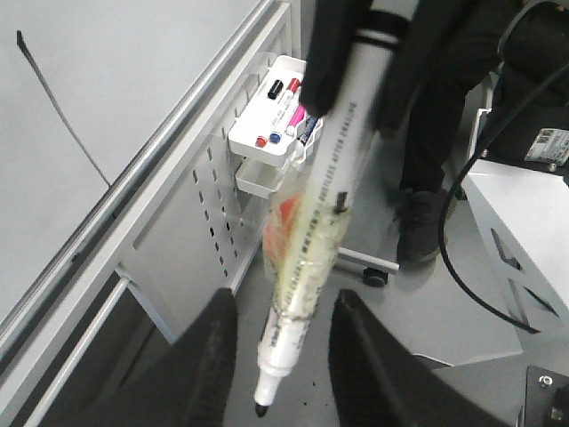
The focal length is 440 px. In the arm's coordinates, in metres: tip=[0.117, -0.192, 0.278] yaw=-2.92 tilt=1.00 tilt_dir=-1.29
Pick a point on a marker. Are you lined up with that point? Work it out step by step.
Marker: at (324, 205)
Going straight down, the gripper lands at: (289, 363)
Offset right in the image: about 0.012 m
Offset up in the image: about 0.031 m
Image right, in the arm's axes = (cos(yaw), sin(yaw)) = (cos(-2.92), sin(-2.92)) = (-0.976, -0.220)
Image up, in the arm's axes = (-sin(yaw), cos(yaw)) = (0.220, -0.976)
Move = offset right * image right + offset up * image up = 0.012 * (-0.976, -0.220) + 0.031 * (0.220, -0.976) = (-0.005, -0.033) m
Goal = tip + move = (0.117, -0.192) + (-0.005, -0.033) = (0.112, -0.225) m
Distance to move = sqrt((-0.005)^2 + (-0.033)^2) = 0.033 m
Lined up (within 0.02 m)? 0.033 >= 0.02, so no
